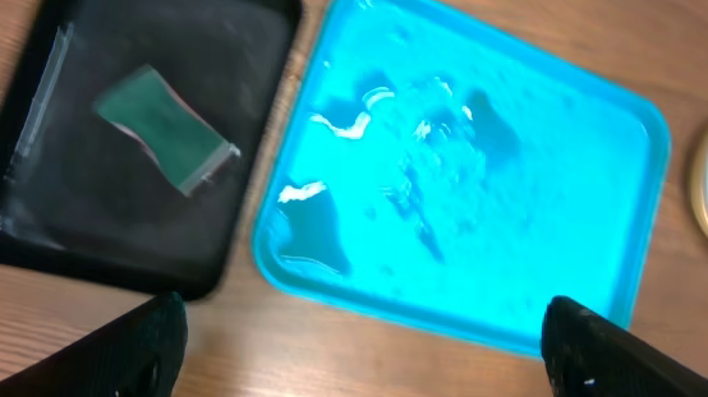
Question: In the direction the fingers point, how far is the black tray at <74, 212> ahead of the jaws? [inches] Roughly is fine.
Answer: about 8 in

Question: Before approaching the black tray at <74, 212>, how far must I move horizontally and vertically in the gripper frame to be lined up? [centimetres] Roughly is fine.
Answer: 23 cm to the left / 11 cm down

